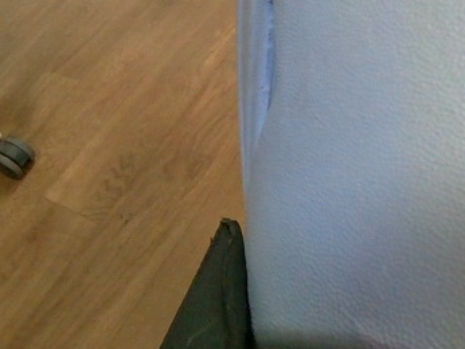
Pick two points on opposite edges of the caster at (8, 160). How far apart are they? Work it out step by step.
True span ≈ 5.4 cm
Edges: (1, 172), (22, 141)
Span in the image = √((22 - 1)² + (172 - 141)²) = 37 px
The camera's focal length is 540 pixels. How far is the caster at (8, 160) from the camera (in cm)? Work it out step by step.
Distance from the camera = focal length · true span / span in the image = 540 · 5.4 / 37 = 78.8 cm
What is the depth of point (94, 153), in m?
0.770
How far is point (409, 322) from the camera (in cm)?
6.0
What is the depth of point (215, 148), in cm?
68.9
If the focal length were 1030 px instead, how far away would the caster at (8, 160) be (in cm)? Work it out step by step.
Distance from the camera = focal length · true span / span in the image = 1030 · 5.4 / 37 = 150.3 cm
